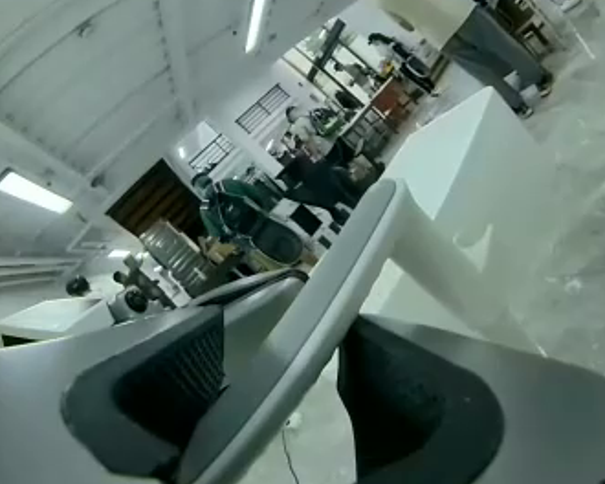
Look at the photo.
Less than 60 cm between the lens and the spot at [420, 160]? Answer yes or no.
No
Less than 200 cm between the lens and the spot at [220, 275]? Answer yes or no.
No
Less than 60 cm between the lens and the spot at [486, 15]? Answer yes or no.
No
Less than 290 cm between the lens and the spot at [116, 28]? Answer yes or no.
Yes
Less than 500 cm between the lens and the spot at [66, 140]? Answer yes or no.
Yes
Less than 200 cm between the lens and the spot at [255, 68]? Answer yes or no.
No
